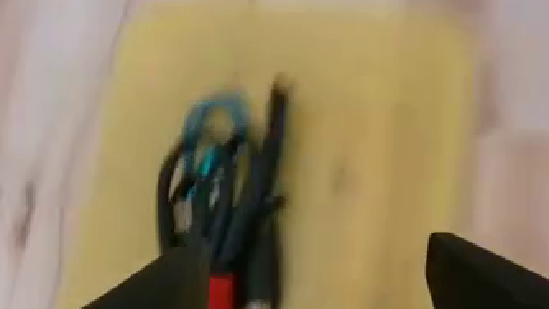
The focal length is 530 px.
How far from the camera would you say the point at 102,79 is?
274 mm

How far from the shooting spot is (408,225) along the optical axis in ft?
0.74

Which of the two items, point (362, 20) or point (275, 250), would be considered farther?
point (362, 20)

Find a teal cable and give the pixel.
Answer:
(211, 140)

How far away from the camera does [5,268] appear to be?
0.26m

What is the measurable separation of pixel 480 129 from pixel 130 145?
0.534ft

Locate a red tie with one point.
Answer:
(222, 296)

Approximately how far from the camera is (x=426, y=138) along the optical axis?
235 mm

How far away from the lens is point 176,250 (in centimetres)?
9.6

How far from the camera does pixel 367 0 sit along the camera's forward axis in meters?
0.26

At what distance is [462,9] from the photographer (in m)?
0.25

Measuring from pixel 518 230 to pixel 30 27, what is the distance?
0.872 feet

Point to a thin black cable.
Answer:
(272,170)

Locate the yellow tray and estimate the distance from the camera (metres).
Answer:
[377,161], 0.236 metres

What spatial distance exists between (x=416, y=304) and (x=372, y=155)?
6.6cm

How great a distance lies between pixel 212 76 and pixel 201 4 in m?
0.04

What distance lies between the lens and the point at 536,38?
237 millimetres

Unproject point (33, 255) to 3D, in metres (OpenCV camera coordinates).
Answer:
(-0.117, 0.049, 0.255)

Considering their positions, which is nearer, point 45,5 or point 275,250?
point 275,250

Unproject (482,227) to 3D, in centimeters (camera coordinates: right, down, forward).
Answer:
(8.6, 3.0, 22.0)

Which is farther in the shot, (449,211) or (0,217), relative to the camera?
(0,217)
